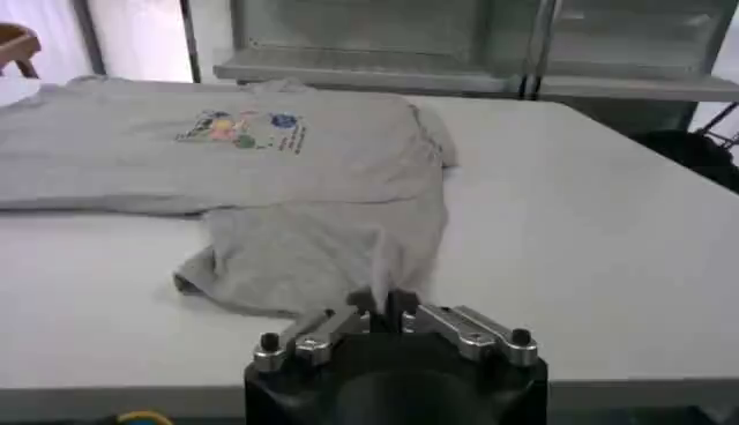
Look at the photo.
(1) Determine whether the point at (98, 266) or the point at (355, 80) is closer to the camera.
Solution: The point at (98, 266).
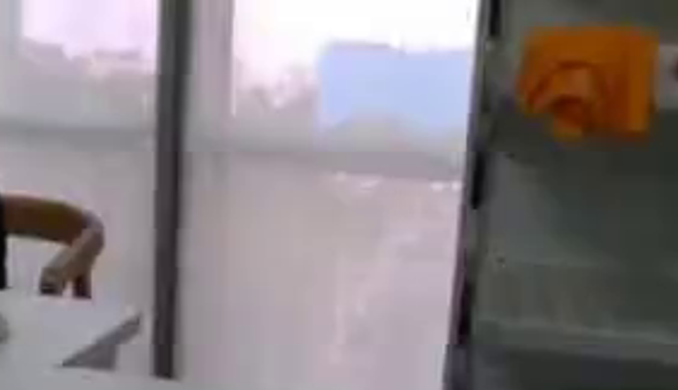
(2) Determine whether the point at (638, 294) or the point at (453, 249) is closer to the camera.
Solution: The point at (638, 294).
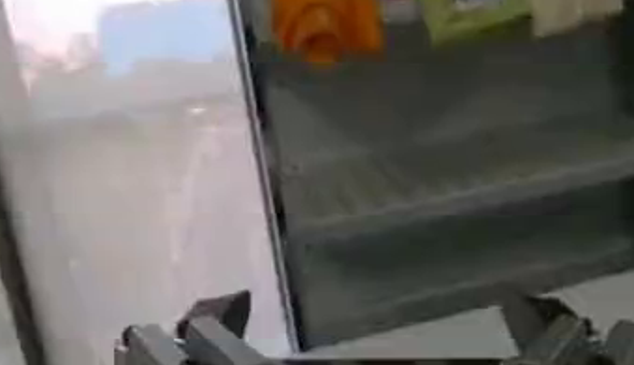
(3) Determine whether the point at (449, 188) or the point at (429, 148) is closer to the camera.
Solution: The point at (449, 188).
